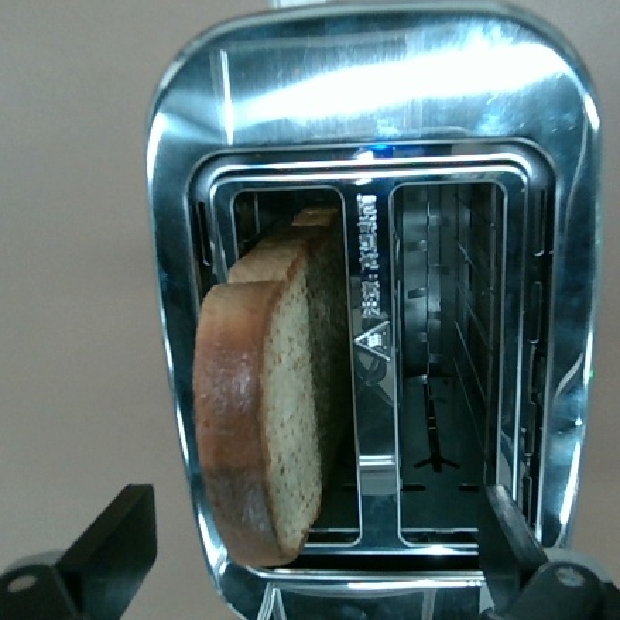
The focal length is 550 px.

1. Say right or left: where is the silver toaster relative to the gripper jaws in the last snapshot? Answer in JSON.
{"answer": "right"}
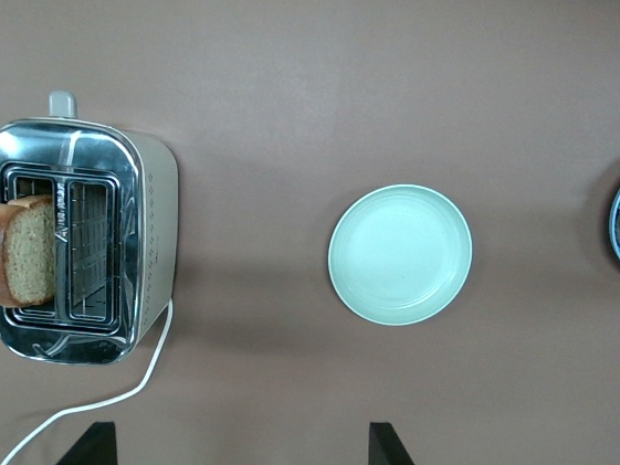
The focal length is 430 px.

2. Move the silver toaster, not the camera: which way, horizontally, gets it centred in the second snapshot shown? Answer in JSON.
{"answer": "right"}
